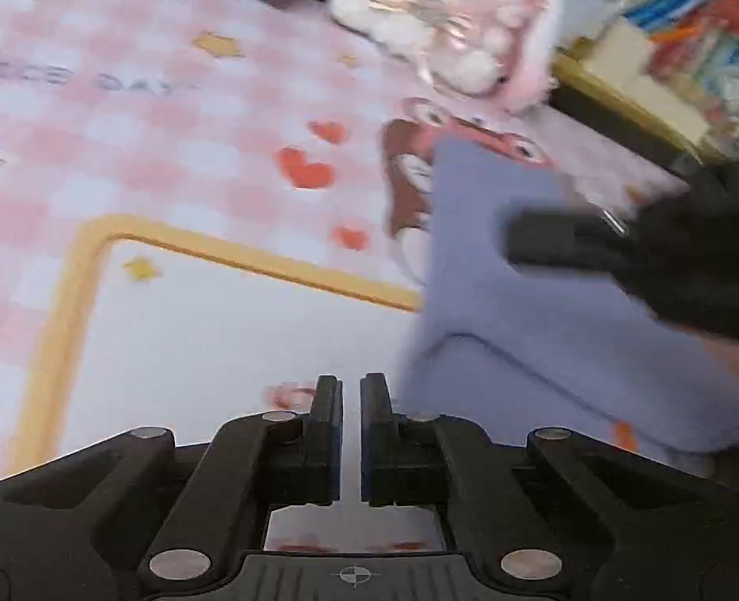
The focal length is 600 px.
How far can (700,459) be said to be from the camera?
299 mm

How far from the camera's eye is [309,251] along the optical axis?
280 millimetres

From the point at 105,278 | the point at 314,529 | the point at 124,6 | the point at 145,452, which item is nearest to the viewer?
the point at 145,452

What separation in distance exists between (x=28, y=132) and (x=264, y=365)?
0.514ft

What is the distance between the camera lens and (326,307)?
10.31 inches

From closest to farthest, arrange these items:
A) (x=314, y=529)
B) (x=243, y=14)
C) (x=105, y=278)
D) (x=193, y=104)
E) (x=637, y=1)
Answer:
(x=314, y=529), (x=105, y=278), (x=193, y=104), (x=243, y=14), (x=637, y=1)

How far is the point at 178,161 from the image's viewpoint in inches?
10.86

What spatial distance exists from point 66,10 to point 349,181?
0.214 metres

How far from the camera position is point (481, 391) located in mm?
269

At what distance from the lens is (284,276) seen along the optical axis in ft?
0.862

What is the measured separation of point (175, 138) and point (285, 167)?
0.061 meters

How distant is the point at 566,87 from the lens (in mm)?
578

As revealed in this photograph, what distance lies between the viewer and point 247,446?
93 mm

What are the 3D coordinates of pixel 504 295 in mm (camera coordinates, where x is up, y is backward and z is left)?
(2, -317, -73)

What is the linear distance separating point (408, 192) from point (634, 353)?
16.6cm

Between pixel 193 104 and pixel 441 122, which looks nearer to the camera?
pixel 193 104

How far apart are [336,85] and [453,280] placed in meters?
0.174

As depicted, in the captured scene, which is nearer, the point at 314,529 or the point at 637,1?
the point at 314,529

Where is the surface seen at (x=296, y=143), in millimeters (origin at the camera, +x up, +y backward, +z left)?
(88, -328, 41)

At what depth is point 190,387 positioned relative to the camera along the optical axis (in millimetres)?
207

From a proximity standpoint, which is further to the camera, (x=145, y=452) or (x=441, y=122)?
(x=441, y=122)

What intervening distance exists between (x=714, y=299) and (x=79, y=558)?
0.607ft

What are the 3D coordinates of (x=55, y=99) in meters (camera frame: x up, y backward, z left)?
(0.099, -0.261, 0.159)
